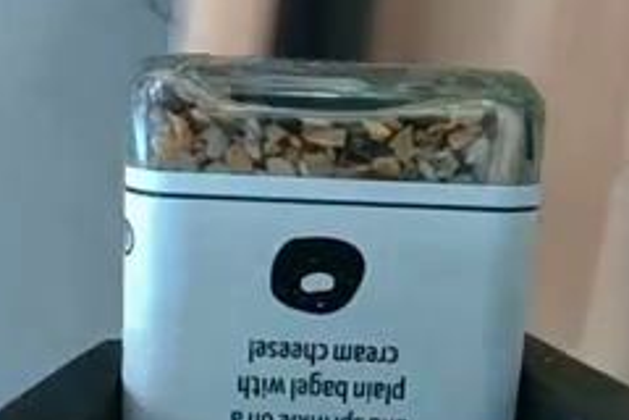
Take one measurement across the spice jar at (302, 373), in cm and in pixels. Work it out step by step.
Actual size ≈ 3.8 cm
Opposite edges: (125, 370), (515, 378)
Apparent size = sqrt((515 - 125)^2 + (378 - 370)^2) = 390 px
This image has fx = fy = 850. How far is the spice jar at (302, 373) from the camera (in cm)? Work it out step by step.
Distance = focal length * actual size / apparent size = 850 * 3.8 / 390 = 8.3 cm
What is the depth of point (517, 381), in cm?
8.6
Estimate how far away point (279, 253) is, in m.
0.08
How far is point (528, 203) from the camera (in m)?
0.08
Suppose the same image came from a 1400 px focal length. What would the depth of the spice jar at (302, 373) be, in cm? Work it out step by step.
Distance = focal length * actual size / apparent size = 1400 * 3.8 / 390 = 13.6 cm
